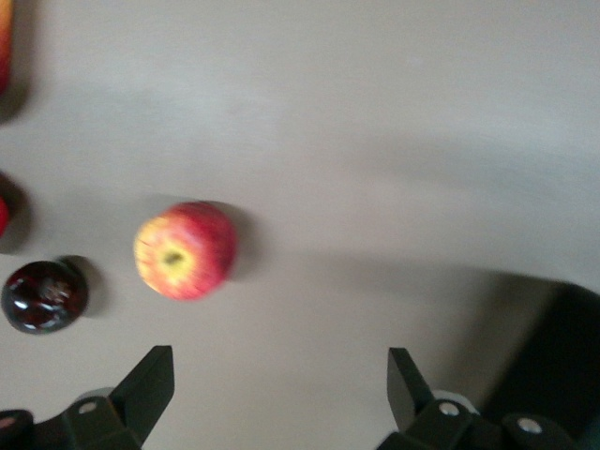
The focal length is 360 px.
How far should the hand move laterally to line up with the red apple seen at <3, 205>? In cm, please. left: 23.8
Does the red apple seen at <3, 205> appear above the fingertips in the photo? yes
